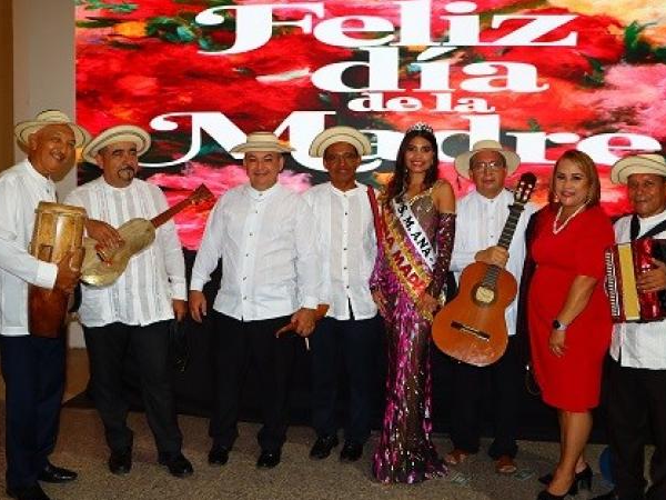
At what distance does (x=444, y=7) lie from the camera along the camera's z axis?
5308 mm

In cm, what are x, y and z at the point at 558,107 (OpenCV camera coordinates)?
(148, -94, 523)

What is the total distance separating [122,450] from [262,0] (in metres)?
3.25

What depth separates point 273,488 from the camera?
146 inches

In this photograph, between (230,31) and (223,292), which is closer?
(223,292)

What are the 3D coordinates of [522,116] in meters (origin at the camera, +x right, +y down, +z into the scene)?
(1.26, -0.89, 5.29)

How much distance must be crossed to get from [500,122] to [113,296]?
9.53 ft

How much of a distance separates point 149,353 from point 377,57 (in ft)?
8.84

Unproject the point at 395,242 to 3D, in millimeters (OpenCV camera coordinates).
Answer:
(290, -33, 3685)

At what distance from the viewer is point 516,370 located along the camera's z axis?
391 centimetres

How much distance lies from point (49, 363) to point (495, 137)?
10.6 feet

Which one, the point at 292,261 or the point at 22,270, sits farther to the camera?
the point at 292,261

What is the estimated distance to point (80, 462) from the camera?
3976mm

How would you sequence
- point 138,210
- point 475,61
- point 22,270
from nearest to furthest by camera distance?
1. point 22,270
2. point 138,210
3. point 475,61

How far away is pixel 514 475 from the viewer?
3.90m

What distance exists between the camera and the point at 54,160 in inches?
134

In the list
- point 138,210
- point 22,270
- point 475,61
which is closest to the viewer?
point 22,270

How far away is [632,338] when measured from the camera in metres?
3.22

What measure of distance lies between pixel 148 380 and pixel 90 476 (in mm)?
539

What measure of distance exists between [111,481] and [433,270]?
1.80 meters

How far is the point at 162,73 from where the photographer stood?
18.8 feet

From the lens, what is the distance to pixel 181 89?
5.72 meters
